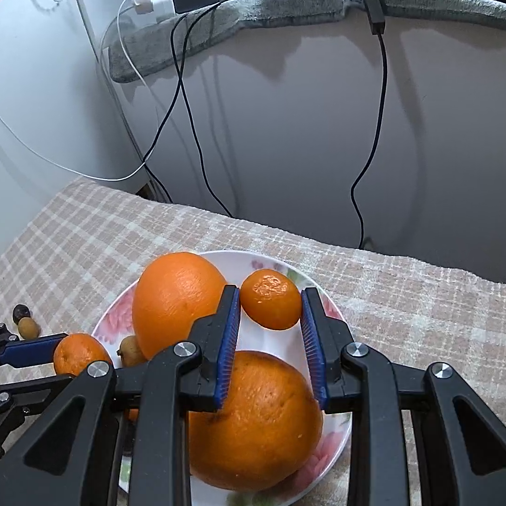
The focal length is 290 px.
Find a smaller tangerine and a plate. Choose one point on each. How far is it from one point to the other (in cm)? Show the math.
Smaller tangerine: at (271, 300), depth ≈ 11.2 cm
Plate: at (325, 450), depth ≈ 10.3 cm
Offset across the image ≈ 8.2 cm
Depth offset = 11.2 − 10.3 = 0.9 cm
Total distance = √(offset across the image² + depth offset²) = √(8.2² + 0.9²) = 8.2 cm
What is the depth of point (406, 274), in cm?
19.8
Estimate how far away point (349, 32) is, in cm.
23.1
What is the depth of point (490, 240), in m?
0.30
